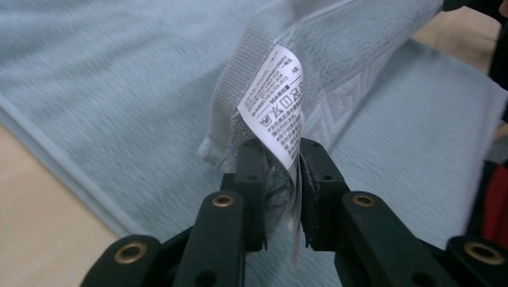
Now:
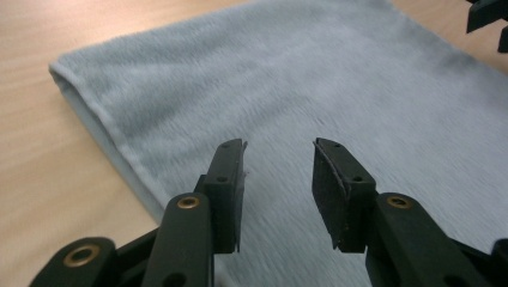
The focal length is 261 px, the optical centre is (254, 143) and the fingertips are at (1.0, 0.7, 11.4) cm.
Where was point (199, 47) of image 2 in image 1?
[71, 1]
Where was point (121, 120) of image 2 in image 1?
out of view
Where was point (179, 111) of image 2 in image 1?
[41, 49]
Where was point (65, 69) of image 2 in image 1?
out of view
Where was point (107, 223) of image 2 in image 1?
out of view
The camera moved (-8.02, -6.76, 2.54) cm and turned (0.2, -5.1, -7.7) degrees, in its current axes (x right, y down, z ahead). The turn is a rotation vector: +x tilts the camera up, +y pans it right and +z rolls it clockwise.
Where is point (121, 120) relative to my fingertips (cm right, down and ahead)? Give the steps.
Same point in image 1: out of view, so can't triangulate
Depth by eye ~ 15.7 cm
Right of the camera = (x - centre x) * depth / focal length = (121 - 254) * 15.7 / 261 = -8.0 cm
Down from the camera = (y - centre y) * depth / focal length = (120 - 143) * 15.7 / 261 = -1.4 cm
Offset = (right, down, depth) - fingertips = (-8.0, -1.4, 15.7) - (1.0, 0.7, 11.4) = (-9.0, -2.1, 4.3) cm
Between the fingers? no
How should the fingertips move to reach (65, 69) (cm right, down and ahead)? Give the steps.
Same point in image 1: out of view, so can't triangulate
Depth by eye ~ 16.1 cm
Right of the camera = (x - centre x) * depth / focal length = (65 - 254) * 16.1 / 261 = -11.7 cm
Down from the camera = (y - centre y) * depth / focal length = (69 - 143) * 16.1 / 261 = -4.6 cm
Offset = (right, down, depth) - fingertips = (-11.7, -4.6, 16.1) - (1.0, 0.7, 11.4) = (-12.7, -5.3, 4.7) cm
Between the fingers? no
